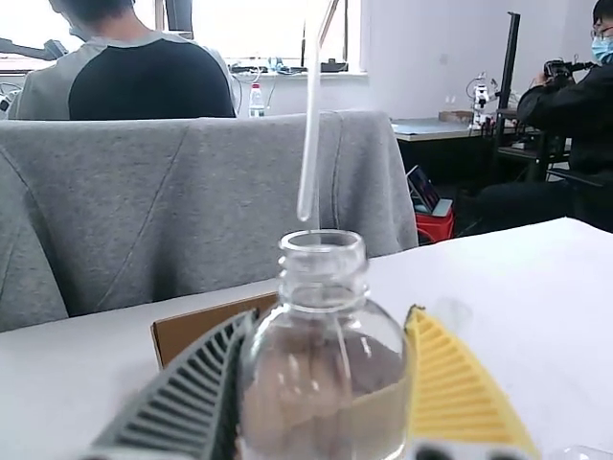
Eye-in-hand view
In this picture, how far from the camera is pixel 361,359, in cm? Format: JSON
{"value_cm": 9.3}
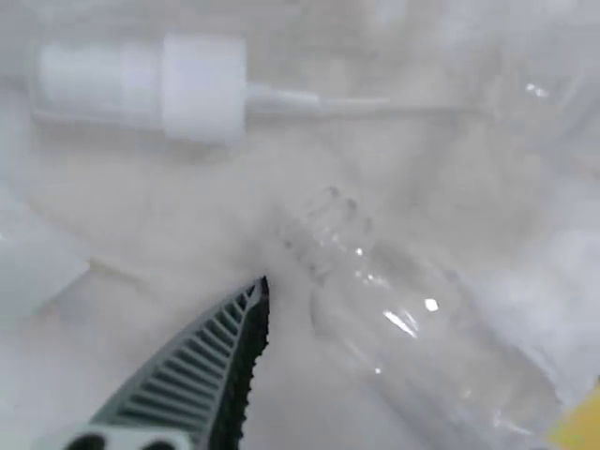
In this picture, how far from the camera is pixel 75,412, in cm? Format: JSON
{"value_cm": 13.1}
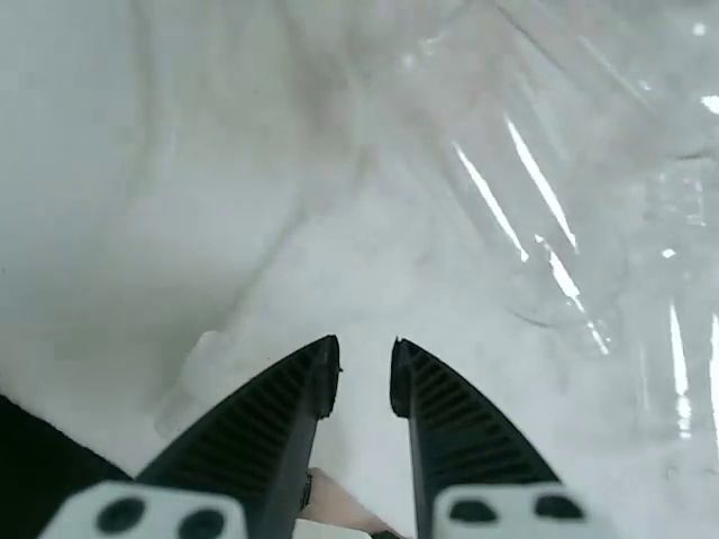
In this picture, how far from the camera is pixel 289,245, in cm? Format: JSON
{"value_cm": 18.8}
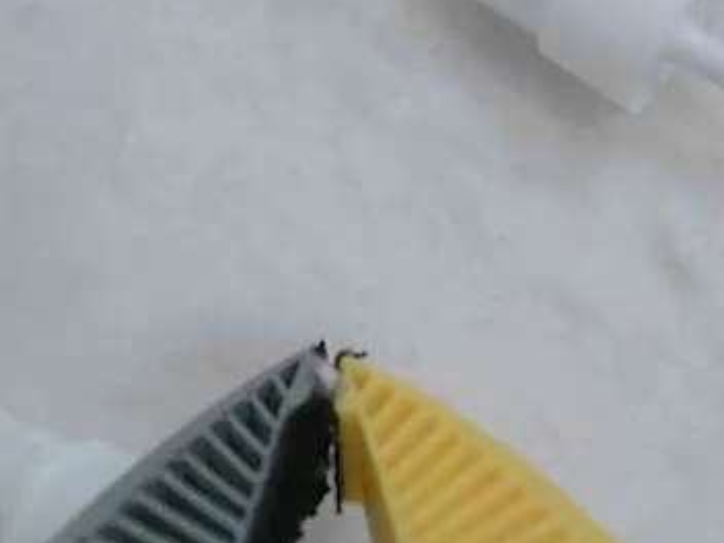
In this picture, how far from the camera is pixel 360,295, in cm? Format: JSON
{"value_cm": 15.0}
